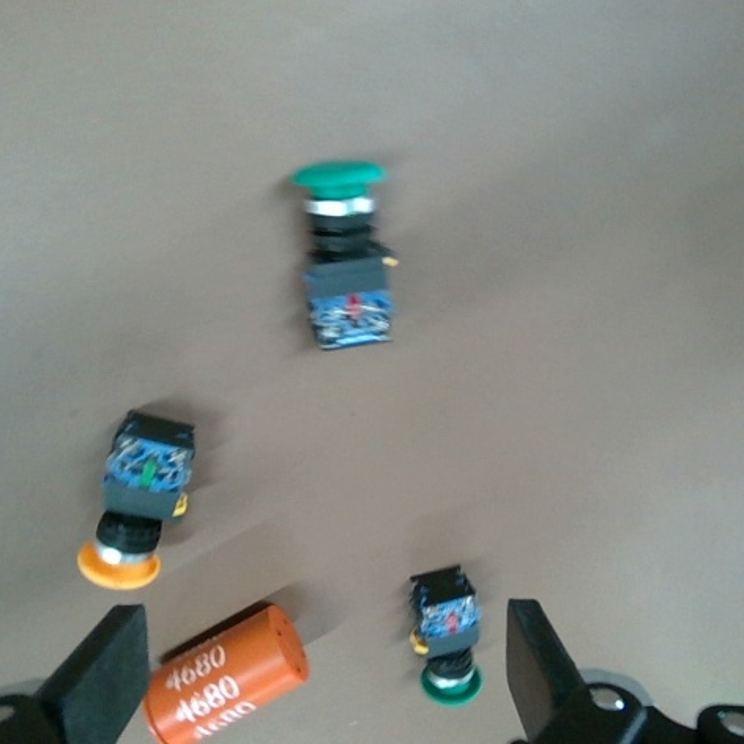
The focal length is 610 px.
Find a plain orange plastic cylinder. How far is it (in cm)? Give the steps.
Position in the image: (226, 678)
Edges: (203, 644), (243, 717)
Span in the image = sqrt((243 - 203)^2 + (717 - 644)^2) = 83 px
Actual span ≈ 4.4 cm
Distance from the camera = focal length * actual span / span in the image = 610 * 4.4 / 83 = 32.3 cm
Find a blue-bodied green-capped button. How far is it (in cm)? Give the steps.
Position in the image: (338, 180)
Edges: (292, 180), (382, 180)
Span in the image = 382 - 292 = 90 px
Actual span ≈ 3.8 cm
Distance from the camera = focal length * actual span / span in the image = 610 * 3.8 / 90 = 25.8 cm
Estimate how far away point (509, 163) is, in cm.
29.0
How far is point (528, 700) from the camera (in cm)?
12.9
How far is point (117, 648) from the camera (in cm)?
13.2
